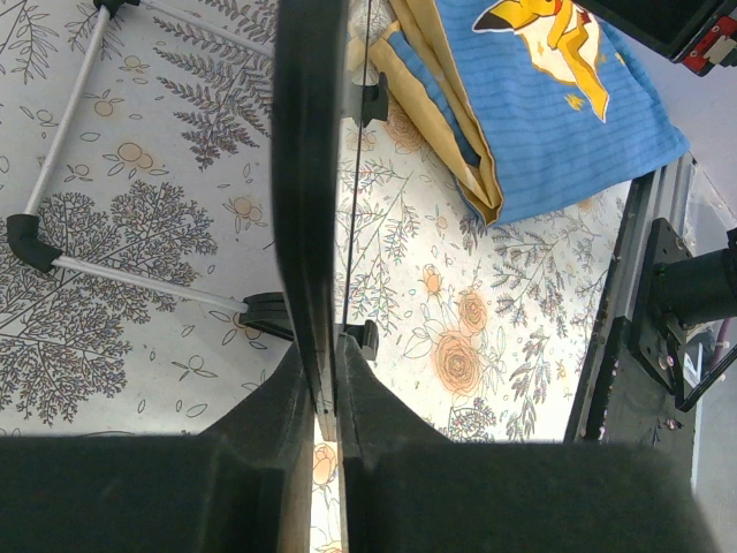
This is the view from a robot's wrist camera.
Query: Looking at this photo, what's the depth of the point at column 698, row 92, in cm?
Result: 66.3 centimeters or so.
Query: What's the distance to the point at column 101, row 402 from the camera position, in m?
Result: I'd say 0.189 meters.
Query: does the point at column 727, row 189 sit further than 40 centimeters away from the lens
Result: yes
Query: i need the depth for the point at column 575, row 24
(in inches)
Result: 22.4 inches.
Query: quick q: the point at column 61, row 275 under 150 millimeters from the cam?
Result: no
